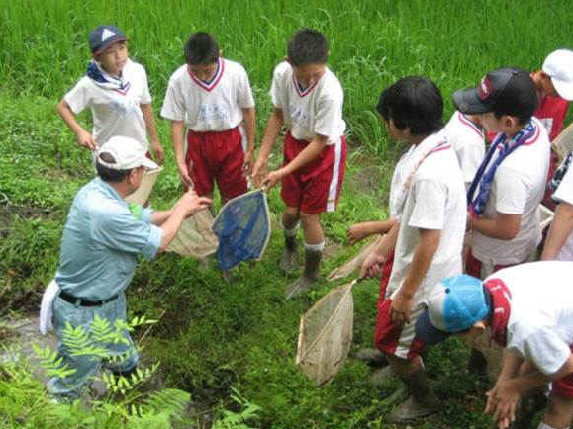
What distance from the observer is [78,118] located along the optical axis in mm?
5988

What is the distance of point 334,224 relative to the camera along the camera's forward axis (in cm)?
516

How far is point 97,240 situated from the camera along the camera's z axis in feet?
10.4

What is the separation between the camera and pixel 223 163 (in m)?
4.43

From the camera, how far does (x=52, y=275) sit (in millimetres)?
4449

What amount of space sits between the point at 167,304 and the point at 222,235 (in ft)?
1.95

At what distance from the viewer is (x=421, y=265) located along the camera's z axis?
2942 millimetres

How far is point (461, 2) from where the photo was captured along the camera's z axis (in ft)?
23.9

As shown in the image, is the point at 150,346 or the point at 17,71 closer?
the point at 150,346

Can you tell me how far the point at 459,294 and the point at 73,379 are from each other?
1.82 metres

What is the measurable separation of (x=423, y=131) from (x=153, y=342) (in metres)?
2.03

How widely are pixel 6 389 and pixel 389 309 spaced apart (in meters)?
1.60

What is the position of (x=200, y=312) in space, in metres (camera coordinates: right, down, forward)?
(-0.51, 0.58, 4.30)

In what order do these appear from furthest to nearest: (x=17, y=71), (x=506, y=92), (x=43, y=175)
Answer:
(x=17, y=71)
(x=43, y=175)
(x=506, y=92)

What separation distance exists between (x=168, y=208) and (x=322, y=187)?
1.37 metres

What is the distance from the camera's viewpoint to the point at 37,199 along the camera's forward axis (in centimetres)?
494

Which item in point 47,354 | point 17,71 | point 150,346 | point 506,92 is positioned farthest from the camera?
point 17,71

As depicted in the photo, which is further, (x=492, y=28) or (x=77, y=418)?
(x=492, y=28)

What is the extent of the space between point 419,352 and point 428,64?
361cm

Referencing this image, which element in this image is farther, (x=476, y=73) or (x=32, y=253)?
(x=476, y=73)

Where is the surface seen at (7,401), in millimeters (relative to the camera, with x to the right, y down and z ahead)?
(-1037, 697, 2706)

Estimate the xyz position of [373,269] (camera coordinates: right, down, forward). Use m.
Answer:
(0.41, 0.26, 3.44)

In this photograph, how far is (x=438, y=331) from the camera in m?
3.08
